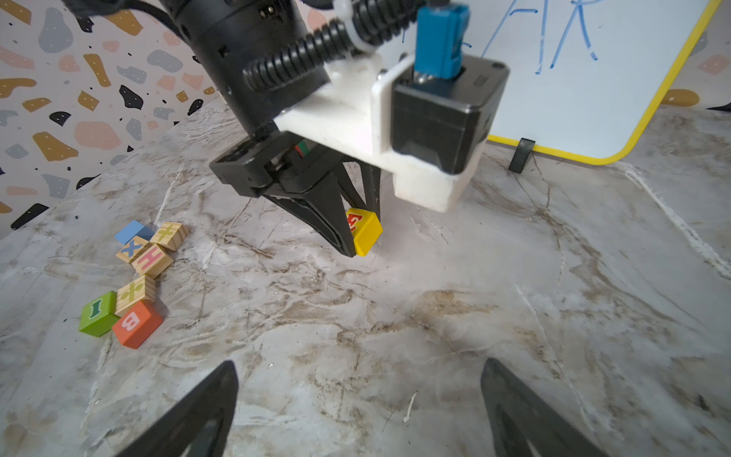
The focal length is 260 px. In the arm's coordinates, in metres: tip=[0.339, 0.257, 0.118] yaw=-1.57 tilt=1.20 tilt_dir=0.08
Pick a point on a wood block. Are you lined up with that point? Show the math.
Wood block: at (138, 291)
Where the gripper would land, going straight down: (390, 416)
Error right in the image: about -0.248 m
Error up in the image: about 0.099 m
Image right, in the arm's axes = (cos(yaw), sin(yaw)) = (cos(-1.57), sin(-1.57)) = (0.001, -1.000)
Image up, in the arm's axes = (-sin(yaw), cos(yaw)) = (1.000, 0.001)
Move = error right * image right + error up * image up = -0.248 * (0.001, -1.000) + 0.099 * (1.000, 0.001) = (0.099, 0.248) m
Target = tip + move = (0.339, 0.257) + (0.099, 0.248) = (0.438, 0.505) m
Distance to move = sqrt(0.099^2 + 0.248^2) = 0.267 m
Lined up (within 0.02 m)? 0.267 >= 0.02, so no
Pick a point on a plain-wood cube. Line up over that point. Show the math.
Plain-wood cube: at (168, 237)
Where the gripper would land, going straight down: (390, 416)
Error right in the image: about -0.247 m
Error up in the image: about 0.163 m
Image right, in the arm's axes = (cos(yaw), sin(yaw)) = (cos(-1.57), sin(-1.57)) = (0.001, -1.000)
Image up, in the arm's axes = (-sin(yaw), cos(yaw)) = (1.000, 0.001)
Move = error right * image right + error up * image up = -0.247 * (0.001, -1.000) + 0.163 * (1.000, 0.001) = (0.163, 0.247) m
Target = tip + move = (0.339, 0.257) + (0.163, 0.247) = (0.502, 0.504) m
Distance to move = sqrt(0.163^2 + 0.247^2) = 0.296 m
Lined up before moving (within 0.02 m)? 0.296 >= 0.02, so no
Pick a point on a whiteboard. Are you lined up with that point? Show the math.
Whiteboard: at (595, 58)
Where the gripper would land, going straight down: (390, 416)
Error right in the image: about 0.194 m
Error up in the image: about 0.214 m
Image right, in the arm's axes = (cos(yaw), sin(yaw)) = (cos(-1.57), sin(-1.57)) = (0.001, -1.000)
Image up, in the arm's axes = (-sin(yaw), cos(yaw)) = (1.000, 0.001)
Move = error right * image right + error up * image up = 0.194 * (0.001, -1.000) + 0.214 * (1.000, 0.001) = (0.214, -0.194) m
Target = tip + move = (0.339, 0.257) + (0.214, -0.194) = (0.553, 0.063) m
Distance to move = sqrt(0.214^2 + (-0.194)^2) = 0.289 m
Lined up (within 0.02 m)? 0.289 >= 0.02, so no
